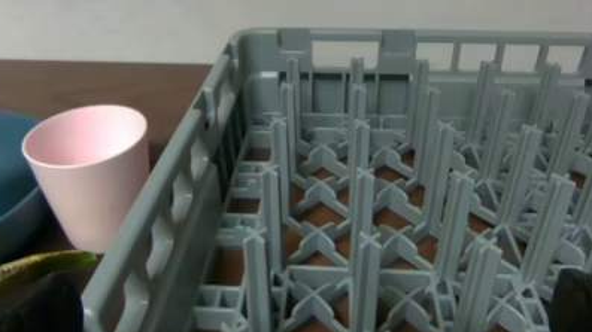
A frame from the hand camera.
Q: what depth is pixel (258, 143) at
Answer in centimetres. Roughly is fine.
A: 44 cm.
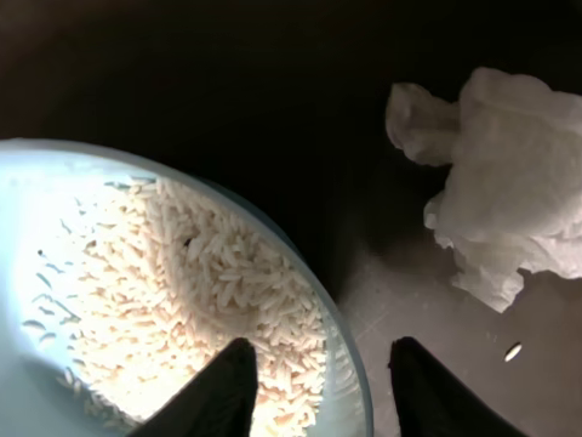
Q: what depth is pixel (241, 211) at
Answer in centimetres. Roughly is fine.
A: 10 cm.
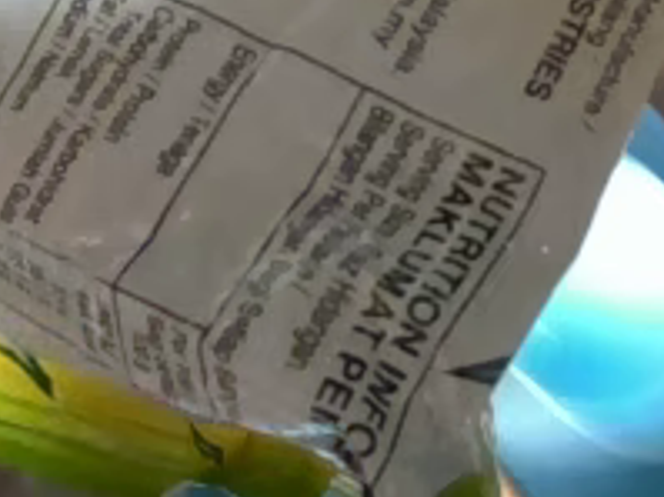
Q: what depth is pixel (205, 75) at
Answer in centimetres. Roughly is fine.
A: 8 cm.
